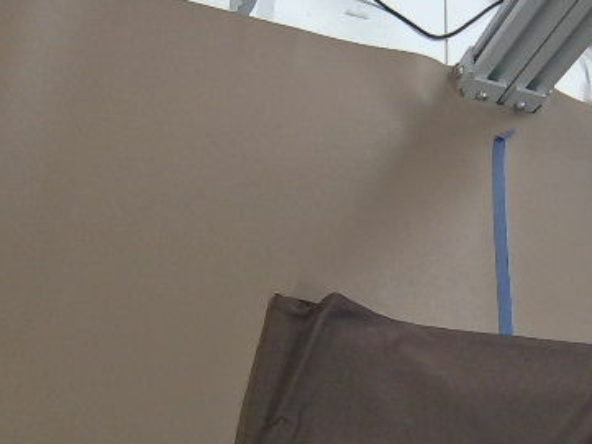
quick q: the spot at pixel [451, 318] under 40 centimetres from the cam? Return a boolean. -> False
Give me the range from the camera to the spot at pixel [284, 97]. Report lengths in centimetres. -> Approx. 54.2 centimetres.
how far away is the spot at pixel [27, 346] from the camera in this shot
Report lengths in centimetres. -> Approx. 41.7 centimetres.
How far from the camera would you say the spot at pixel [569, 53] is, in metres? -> Approx. 0.535 metres.
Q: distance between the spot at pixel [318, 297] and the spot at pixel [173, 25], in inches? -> Approx. 8.7 inches.
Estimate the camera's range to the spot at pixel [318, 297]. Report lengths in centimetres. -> Approx. 47.5 centimetres.
